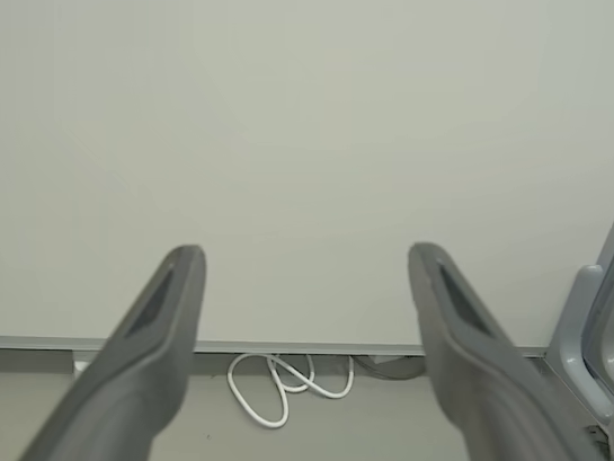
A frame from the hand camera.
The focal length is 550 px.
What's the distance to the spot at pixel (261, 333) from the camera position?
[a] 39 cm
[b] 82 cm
[b]
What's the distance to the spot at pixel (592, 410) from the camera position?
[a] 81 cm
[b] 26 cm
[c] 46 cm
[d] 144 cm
[a]
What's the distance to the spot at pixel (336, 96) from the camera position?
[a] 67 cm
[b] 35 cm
[a]
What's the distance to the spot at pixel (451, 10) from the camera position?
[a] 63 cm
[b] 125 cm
[a]
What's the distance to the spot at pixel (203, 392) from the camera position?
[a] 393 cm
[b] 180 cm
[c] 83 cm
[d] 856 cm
[c]
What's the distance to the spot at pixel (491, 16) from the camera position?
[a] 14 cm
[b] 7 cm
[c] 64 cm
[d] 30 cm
[c]
